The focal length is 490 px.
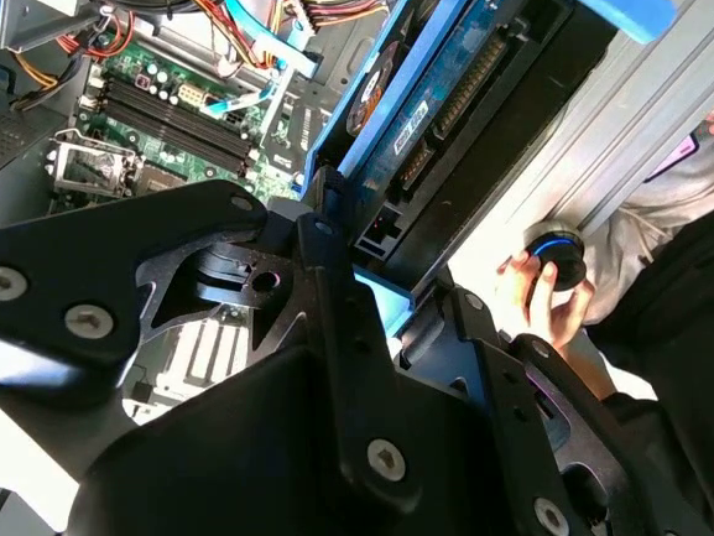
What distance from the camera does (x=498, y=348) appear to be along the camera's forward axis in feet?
0.378

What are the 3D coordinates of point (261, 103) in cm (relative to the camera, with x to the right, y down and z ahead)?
(-8.5, -14.7, 43.2)

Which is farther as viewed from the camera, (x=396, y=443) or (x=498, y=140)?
(x=498, y=140)

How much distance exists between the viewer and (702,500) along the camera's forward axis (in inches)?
25.98

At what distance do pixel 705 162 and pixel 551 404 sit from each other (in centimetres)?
75.2

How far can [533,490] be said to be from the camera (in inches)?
2.88

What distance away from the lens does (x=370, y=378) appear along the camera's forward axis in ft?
0.252

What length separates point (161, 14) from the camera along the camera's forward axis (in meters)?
0.344

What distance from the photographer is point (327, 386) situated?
2.85 inches

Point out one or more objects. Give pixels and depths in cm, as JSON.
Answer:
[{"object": "disk", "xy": [444, 99], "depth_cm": 11.7}, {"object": "motherboard", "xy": [186, 103], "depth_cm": 42.1}]

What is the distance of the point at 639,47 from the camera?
430 mm

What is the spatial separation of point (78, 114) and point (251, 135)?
0.155 meters

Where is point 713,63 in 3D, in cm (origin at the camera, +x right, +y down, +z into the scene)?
(32.0, -18.4, 44.1)

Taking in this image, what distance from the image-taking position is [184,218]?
9.4cm

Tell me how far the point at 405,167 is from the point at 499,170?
0.077 feet

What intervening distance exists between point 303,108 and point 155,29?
13.9 cm

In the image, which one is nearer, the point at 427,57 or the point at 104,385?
the point at 104,385

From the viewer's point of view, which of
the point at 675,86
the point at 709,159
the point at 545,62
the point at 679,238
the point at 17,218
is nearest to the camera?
the point at 545,62
